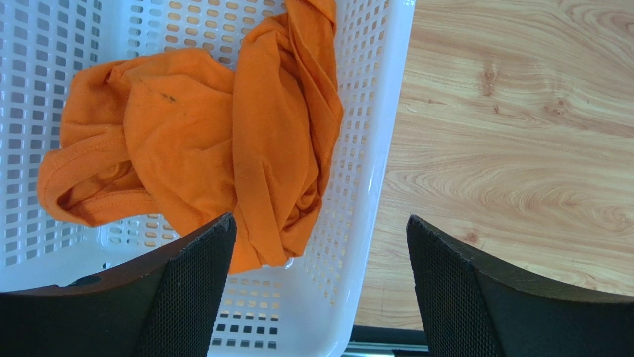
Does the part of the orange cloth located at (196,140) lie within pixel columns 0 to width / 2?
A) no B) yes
B) yes

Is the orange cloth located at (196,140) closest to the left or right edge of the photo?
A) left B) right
A) left

